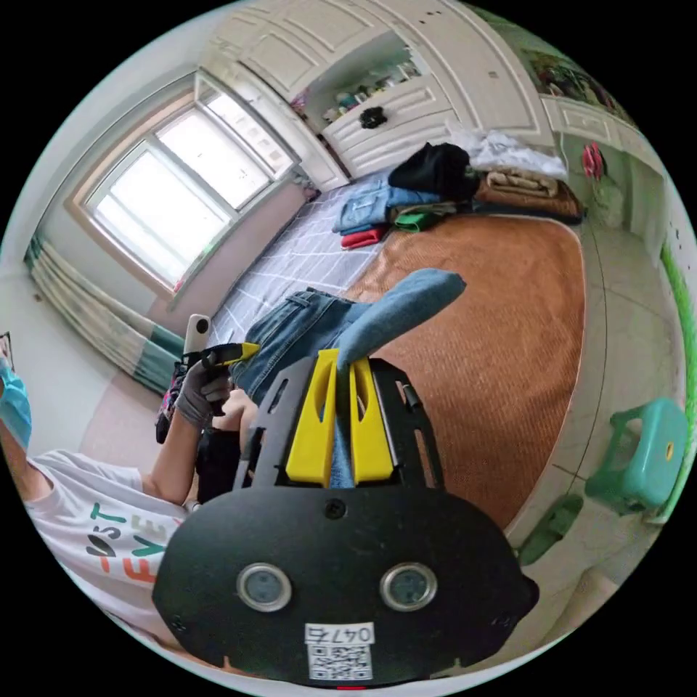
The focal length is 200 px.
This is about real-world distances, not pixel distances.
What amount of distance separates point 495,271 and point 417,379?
30.9 cm

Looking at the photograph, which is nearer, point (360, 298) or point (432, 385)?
point (432, 385)

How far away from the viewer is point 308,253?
3.296 ft

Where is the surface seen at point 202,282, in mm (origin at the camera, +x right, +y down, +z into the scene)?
(-1239, -595, 1372)

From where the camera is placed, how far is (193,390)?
0.855ft

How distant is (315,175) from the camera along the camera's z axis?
52.19 inches

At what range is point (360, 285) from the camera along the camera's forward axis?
0.609 meters

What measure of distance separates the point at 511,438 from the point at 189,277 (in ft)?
6.631

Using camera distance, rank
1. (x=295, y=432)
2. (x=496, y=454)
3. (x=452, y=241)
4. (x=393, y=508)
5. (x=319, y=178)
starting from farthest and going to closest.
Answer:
(x=319, y=178)
(x=452, y=241)
(x=496, y=454)
(x=295, y=432)
(x=393, y=508)

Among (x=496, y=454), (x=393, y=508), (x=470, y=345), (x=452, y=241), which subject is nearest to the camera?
(x=393, y=508)

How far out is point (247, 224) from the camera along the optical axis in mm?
1421

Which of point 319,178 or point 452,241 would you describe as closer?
point 452,241

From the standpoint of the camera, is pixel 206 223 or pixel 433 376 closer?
pixel 433 376

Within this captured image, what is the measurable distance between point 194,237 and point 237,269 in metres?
0.601

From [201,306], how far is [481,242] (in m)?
1.900

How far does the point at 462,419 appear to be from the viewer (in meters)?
0.284

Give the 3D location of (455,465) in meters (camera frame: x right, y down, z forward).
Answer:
(0.153, 0.163, 0.255)

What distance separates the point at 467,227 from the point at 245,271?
170.2cm

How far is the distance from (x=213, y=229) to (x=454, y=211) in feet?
6.591

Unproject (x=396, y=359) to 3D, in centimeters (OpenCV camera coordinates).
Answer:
(8.9, 0.9, 40.4)

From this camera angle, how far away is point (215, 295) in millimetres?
1475

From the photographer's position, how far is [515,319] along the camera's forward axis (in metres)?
0.305

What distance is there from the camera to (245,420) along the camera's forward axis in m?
0.389
